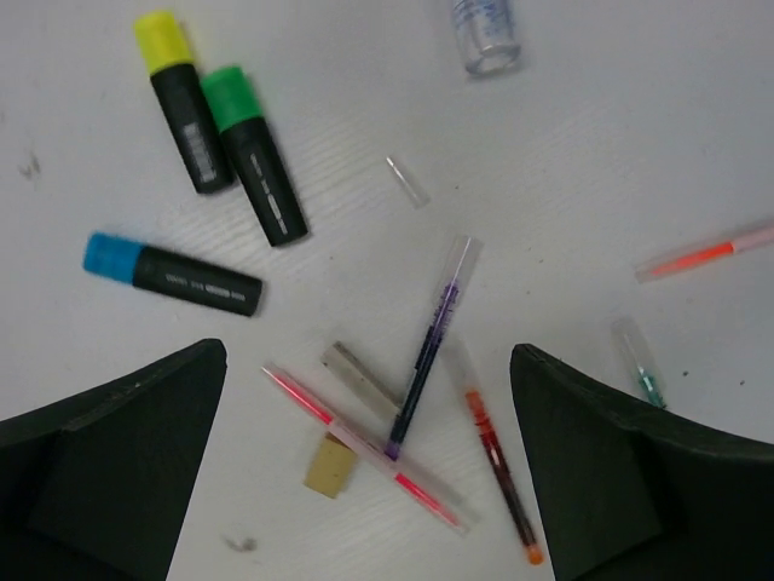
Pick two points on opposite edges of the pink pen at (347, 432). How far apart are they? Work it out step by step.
Physical span ~ 15.8 cm
Edges: (263, 367), (467, 527)
Span in pixels = sqrt((467 - 263)**2 + (527 - 367)**2) = 259 px
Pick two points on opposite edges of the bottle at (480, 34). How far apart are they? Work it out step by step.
Physical span ~ 3.0 cm
Edges: (457, 40), (513, 26)
Span in pixels = sqrt((513 - 457)**2 + (40 - 26)**2) = 58 px
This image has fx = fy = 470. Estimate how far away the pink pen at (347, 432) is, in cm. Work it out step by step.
Depth = focal length * physical span / span in pixels = 470 * 15.8 / 259 = 28.7 cm
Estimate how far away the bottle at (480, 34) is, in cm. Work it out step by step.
Depth = focal length * physical span / span in pixels = 470 * 3.0 / 58 = 24.3 cm
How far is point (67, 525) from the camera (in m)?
0.076
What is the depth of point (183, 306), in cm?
29.1
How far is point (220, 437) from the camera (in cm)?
29.4
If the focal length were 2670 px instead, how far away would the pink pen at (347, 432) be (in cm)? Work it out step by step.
Depth = focal length * physical span / span in pixels = 2670 * 15.8 / 259 = 162.9 cm
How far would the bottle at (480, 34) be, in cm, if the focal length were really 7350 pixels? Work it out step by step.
Depth = focal length * physical span / span in pixels = 7350 * 3.0 / 58 = 380.2 cm
